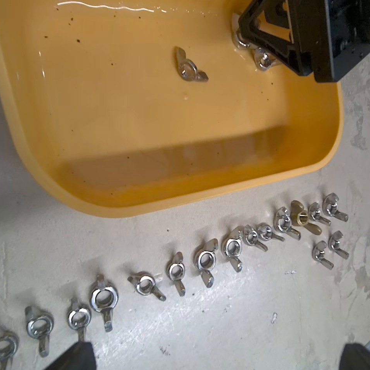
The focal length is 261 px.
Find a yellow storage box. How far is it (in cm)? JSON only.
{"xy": [141, 175], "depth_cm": 21.3}
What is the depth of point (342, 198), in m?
0.33
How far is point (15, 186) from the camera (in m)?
0.18
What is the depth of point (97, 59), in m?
0.20
